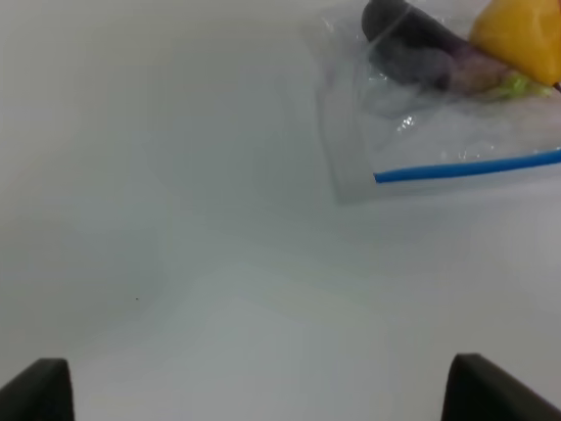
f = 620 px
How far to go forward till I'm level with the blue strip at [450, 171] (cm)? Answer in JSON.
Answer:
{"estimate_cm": 33.9}
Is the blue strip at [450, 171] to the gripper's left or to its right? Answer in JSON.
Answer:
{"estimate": "right"}
